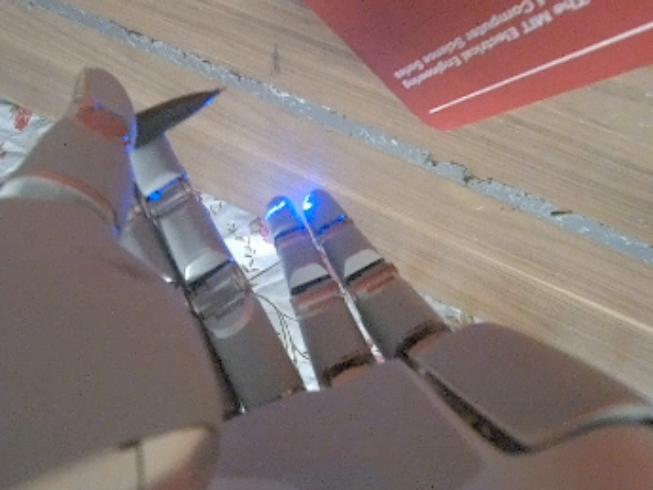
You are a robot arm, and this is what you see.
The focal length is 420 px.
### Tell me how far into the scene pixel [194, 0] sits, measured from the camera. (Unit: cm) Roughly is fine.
25 centimetres.

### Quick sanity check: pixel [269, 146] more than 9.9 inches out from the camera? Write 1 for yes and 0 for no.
1

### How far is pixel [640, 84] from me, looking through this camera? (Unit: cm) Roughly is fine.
19 centimetres.

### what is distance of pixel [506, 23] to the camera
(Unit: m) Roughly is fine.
0.15 metres.

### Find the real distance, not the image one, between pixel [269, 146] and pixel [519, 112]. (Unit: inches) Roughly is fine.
8 inches.

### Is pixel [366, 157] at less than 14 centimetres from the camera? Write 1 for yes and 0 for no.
0

